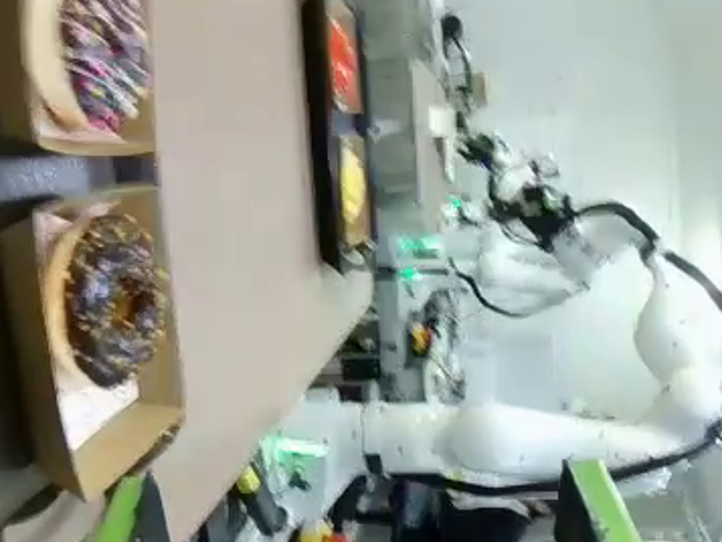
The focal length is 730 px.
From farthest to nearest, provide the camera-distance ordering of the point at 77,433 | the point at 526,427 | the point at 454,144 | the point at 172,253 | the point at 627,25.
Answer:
the point at 627,25
the point at 454,144
the point at 526,427
the point at 172,253
the point at 77,433

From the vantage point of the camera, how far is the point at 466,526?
3.11m

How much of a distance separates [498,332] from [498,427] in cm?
202.5

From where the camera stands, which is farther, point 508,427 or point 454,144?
point 454,144

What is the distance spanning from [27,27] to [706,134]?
4.72 meters

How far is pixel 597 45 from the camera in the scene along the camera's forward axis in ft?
14.80

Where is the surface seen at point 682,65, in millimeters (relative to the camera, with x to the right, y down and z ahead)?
(2134, -1352, 4411)

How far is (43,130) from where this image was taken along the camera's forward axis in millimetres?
324

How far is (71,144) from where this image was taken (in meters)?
0.35

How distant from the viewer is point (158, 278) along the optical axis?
1.472ft

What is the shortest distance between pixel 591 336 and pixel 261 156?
4.01 meters

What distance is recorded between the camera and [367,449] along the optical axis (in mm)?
1156

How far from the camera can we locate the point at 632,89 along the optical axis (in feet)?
14.94

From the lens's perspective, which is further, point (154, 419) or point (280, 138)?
point (280, 138)

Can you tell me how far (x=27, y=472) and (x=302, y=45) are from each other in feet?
2.19

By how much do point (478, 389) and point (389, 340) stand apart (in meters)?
0.57

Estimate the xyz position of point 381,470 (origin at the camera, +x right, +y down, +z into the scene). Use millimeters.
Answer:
(32, 323, 1160)

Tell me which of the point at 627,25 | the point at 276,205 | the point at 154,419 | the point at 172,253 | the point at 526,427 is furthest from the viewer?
the point at 627,25

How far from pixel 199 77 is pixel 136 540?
51.8cm

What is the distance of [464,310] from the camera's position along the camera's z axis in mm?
3108

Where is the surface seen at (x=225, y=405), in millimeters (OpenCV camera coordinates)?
(-115, 115, 609)

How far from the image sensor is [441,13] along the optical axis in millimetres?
4050
